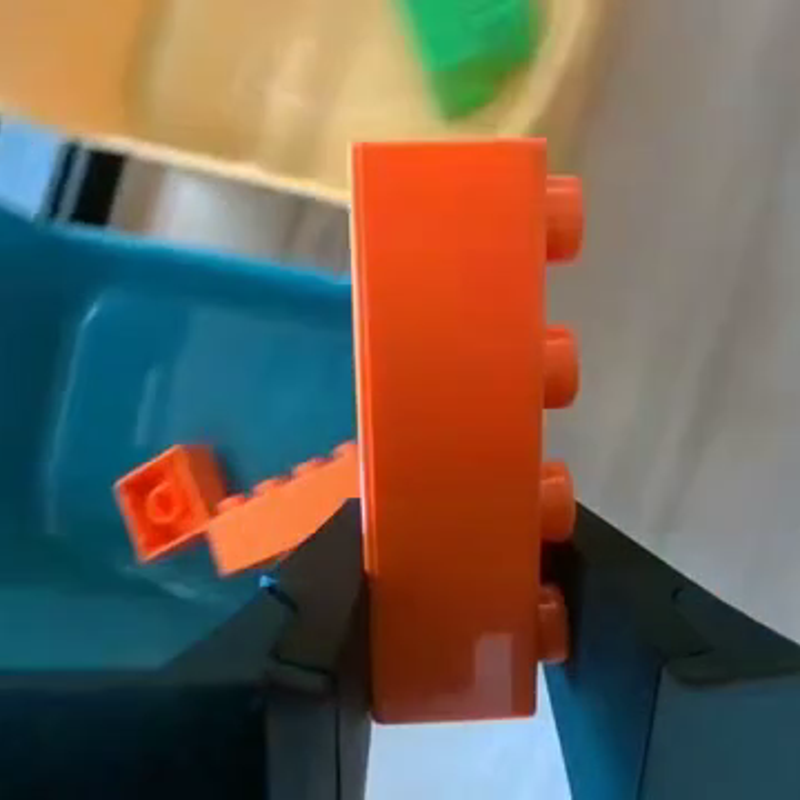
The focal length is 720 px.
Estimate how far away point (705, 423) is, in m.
0.215
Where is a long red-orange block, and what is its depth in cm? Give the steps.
Position in the image: (447, 423)
Edge pixels: (459, 144), (474, 719)
Size in pixels = √((474 - 459)² + (719 - 144)²) = 575 px
Real size ≈ 6.6 cm
Distance = focal length × real size / size in pixels = 720 × 6.6 / 575 = 8.3 cm
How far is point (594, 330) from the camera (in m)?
0.229
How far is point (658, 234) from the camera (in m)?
0.223
